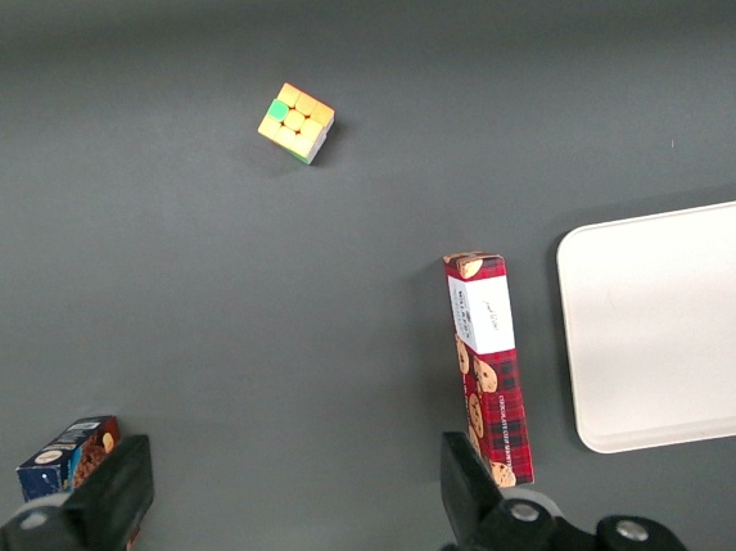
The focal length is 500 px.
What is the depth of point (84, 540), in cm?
11.1
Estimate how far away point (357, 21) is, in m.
0.539
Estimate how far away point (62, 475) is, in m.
0.490
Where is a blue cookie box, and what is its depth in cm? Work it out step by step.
Pixel: (67, 459)
Edges: (23, 496), (116, 422)
Apparent span = √((116 − 23)² + (496 − 422)²) = 119 px
Real span ≈ 12.3 cm
Depth = focal length × real span / apparent span = 500 × 12.3 / 119 = 51.7 cm
